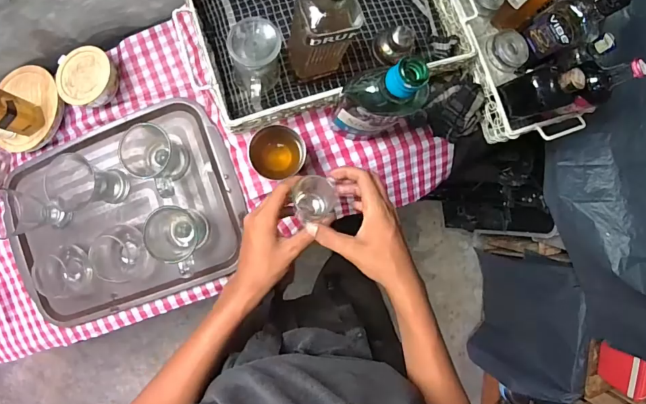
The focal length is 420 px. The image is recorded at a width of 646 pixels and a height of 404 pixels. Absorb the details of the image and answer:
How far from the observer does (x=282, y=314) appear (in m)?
0.589

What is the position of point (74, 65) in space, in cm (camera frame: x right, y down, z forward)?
(-40.0, -22.8, 56.7)

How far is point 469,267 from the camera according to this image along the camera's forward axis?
1.481 metres

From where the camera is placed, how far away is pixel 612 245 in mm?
692

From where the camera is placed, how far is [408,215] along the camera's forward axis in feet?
4.661

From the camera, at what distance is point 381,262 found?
0.425 m

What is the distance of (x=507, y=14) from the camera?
648mm

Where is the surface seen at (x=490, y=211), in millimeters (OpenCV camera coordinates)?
(456, 24, 1069)

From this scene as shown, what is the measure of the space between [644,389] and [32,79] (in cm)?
144.8

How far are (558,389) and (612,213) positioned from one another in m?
0.547

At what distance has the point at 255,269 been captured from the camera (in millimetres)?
451

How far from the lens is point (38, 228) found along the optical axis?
0.599 meters

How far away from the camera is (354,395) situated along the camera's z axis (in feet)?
1.077

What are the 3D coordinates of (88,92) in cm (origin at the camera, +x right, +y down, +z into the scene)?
(-36.9, -17.8, 57.1)
